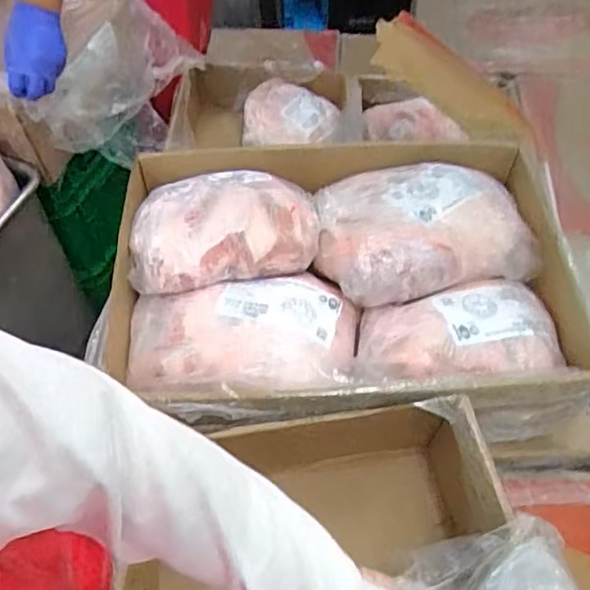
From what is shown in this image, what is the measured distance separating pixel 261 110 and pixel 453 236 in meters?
0.757

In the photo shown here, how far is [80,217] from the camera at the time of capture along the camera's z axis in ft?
4.038

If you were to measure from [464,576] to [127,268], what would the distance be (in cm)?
55.4

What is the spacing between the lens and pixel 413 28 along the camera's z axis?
959 mm

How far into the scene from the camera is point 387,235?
0.760 meters

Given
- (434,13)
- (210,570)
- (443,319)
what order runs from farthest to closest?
(434,13), (443,319), (210,570)

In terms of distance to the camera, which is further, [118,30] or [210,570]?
[118,30]

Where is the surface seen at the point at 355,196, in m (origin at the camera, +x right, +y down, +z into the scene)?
(0.085, -0.138, 0.826)

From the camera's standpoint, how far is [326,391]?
660mm

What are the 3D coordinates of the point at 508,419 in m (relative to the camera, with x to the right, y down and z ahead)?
(0.264, 0.154, 0.728)

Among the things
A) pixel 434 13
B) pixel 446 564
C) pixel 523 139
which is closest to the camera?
pixel 446 564

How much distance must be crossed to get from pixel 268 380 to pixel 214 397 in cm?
6.5

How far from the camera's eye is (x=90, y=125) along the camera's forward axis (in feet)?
3.658

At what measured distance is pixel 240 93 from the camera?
1501mm

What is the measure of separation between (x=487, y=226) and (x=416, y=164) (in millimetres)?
158

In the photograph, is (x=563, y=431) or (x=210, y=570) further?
(x=563, y=431)

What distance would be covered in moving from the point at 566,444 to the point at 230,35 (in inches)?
59.70

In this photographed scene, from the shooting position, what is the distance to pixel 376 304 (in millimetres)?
782

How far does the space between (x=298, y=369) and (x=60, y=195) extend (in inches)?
28.58

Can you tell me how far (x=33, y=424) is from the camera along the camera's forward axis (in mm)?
249

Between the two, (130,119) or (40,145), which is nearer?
(40,145)

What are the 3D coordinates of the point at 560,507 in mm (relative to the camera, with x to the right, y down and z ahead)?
(333, 266, 738)

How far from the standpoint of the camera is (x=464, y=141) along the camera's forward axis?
88.5 cm
